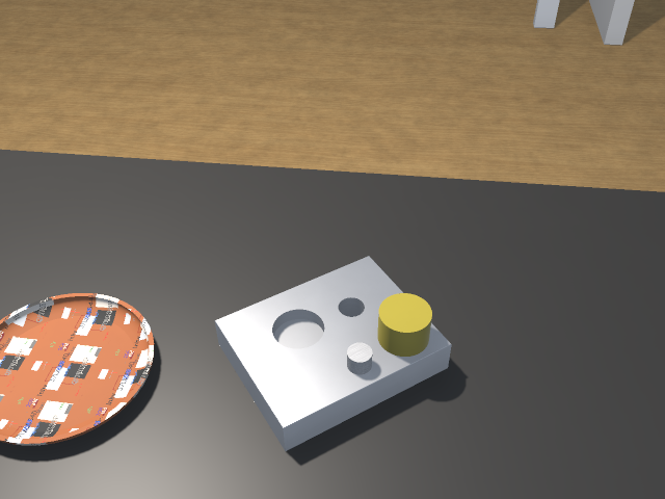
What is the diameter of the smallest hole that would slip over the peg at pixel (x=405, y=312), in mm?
roughly 50 mm
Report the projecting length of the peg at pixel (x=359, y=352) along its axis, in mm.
roughly 18 mm
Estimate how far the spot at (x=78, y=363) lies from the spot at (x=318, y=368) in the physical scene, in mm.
roughly 245 mm
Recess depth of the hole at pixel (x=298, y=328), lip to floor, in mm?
roughly 15 mm
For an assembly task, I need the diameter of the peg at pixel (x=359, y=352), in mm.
roughly 23 mm
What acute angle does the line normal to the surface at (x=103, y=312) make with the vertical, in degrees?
roughly 25 deg
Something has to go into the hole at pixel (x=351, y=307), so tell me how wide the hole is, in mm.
roughly 27 mm
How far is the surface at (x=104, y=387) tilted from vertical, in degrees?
roughly 90 deg
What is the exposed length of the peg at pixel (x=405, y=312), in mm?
roughly 35 mm
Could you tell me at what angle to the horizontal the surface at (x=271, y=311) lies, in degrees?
roughly 0 deg
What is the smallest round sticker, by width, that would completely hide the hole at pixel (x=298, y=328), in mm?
roughly 51 mm
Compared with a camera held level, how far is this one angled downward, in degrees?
roughly 42 deg
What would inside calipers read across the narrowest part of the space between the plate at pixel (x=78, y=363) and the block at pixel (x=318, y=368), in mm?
roughly 63 mm
